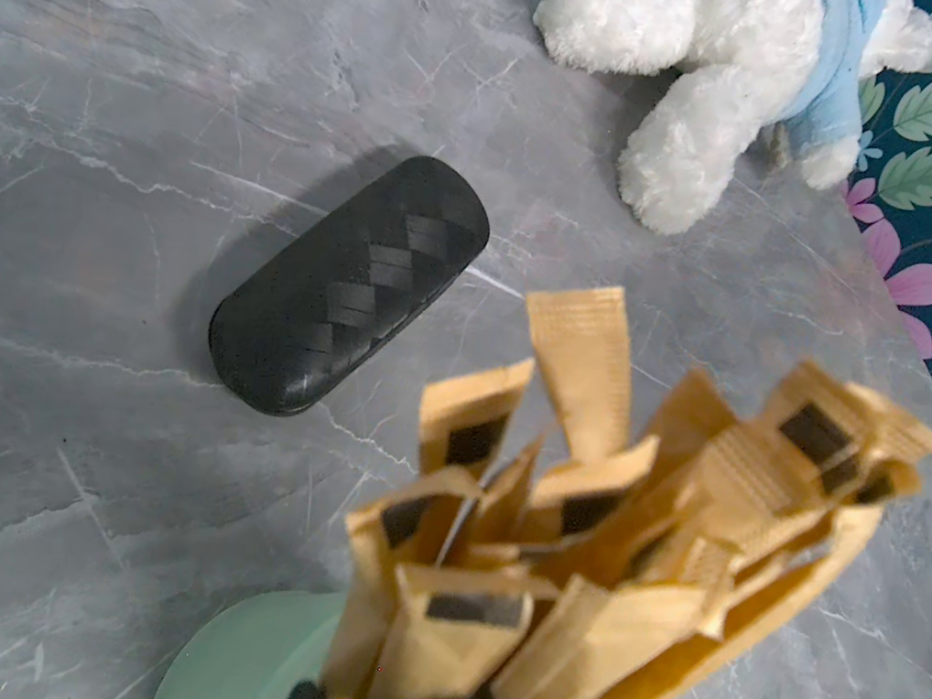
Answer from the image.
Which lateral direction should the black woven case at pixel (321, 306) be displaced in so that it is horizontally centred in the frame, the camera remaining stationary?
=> right
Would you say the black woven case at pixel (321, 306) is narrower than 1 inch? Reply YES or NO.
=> NO
